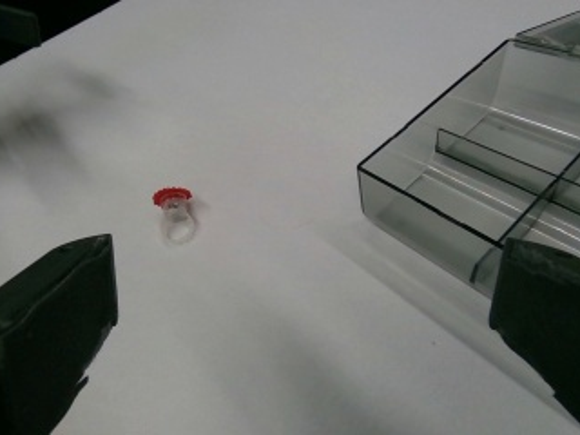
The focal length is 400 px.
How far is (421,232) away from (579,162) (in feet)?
0.274

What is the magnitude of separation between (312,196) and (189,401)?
12.6 cm

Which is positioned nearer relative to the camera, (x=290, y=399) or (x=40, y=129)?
(x=290, y=399)

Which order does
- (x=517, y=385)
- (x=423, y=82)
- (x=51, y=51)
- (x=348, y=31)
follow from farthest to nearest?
1. (x=51, y=51)
2. (x=348, y=31)
3. (x=423, y=82)
4. (x=517, y=385)

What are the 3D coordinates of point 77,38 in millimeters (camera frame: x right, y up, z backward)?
(-271, 227, -480)

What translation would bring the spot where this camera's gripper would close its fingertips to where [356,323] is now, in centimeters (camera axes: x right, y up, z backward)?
(2.9, -4.2, -6.8)

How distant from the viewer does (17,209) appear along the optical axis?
0.286 meters

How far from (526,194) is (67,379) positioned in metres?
0.212

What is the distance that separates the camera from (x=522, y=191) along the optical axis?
0.205 meters

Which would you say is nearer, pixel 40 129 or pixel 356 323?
pixel 356 323

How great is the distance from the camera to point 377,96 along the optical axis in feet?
0.907

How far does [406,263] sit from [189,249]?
0.394ft

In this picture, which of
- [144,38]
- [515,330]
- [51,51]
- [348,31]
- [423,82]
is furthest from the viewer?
[51,51]

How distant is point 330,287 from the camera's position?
19.5 centimetres

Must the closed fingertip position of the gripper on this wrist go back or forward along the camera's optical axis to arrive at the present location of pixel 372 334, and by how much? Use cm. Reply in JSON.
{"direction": "forward", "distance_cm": 6.4}

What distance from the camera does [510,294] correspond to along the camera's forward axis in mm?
85

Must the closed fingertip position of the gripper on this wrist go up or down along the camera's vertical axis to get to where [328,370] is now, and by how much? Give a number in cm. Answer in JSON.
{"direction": "down", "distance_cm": 5.9}

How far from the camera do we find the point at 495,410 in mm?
150

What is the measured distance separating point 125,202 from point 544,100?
0.878ft

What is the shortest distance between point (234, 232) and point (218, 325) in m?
0.056

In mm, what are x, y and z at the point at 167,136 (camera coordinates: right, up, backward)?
(-96, 63, -302)

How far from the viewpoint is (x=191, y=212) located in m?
0.246

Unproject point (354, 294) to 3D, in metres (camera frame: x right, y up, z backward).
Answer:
(0.030, -0.037, -0.190)

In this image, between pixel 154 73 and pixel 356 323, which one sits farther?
pixel 154 73

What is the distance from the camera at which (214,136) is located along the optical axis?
0.949ft

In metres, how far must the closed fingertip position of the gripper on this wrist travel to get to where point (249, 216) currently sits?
0.124

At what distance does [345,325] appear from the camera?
18.1cm
